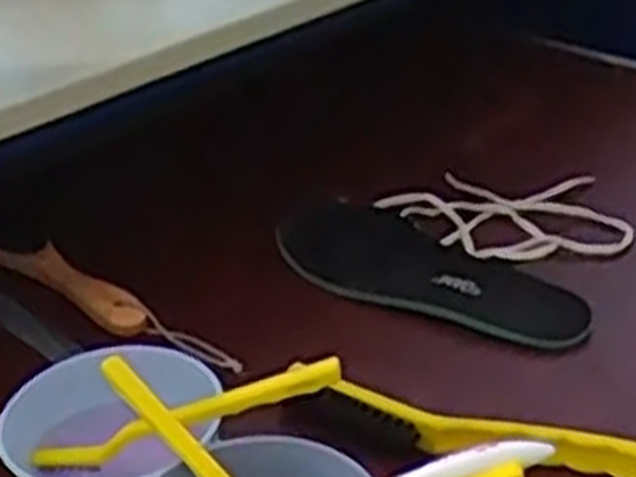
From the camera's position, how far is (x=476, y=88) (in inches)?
37.24

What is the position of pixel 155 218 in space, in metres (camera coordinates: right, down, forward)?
(-0.109, -0.013, 0.779)

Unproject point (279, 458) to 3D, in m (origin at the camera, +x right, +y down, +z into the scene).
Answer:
(-0.018, 0.102, 0.536)

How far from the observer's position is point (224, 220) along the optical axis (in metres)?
0.79

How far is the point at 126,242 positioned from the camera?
780 millimetres

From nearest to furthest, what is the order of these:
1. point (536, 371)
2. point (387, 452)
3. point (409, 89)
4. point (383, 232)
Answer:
point (387, 452), point (536, 371), point (383, 232), point (409, 89)

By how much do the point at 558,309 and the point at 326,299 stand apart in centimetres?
14.6

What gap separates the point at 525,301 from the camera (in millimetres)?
709

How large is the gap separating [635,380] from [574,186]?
190 millimetres

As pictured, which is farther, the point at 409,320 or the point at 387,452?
the point at 409,320

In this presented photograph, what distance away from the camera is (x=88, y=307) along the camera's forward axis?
731mm

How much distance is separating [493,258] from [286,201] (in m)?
0.15

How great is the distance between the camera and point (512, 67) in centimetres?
99.7

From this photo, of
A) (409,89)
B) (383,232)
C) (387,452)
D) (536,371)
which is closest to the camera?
(387,452)

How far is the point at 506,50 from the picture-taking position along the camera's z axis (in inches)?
39.32

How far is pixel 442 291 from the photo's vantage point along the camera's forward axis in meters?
0.73

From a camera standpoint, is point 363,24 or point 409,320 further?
point 363,24

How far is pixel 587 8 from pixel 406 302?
0.41 metres

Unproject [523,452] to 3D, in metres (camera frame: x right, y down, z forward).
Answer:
(0.082, 0.085, 0.468)

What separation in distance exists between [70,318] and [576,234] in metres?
0.34

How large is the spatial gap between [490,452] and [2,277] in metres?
0.42

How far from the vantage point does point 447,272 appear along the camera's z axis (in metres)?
0.74

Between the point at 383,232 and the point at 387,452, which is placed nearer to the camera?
the point at 387,452
